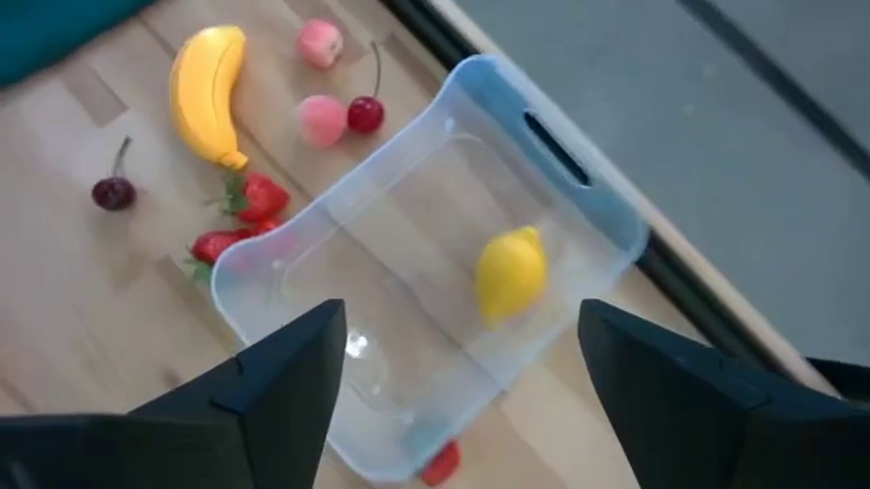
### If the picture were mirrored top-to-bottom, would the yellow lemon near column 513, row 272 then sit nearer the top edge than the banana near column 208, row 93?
yes

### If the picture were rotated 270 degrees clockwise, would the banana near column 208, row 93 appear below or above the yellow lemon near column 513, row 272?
below

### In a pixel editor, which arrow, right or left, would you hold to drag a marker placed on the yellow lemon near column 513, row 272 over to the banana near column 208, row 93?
left

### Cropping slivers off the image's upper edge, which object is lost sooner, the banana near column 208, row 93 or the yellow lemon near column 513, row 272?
the banana

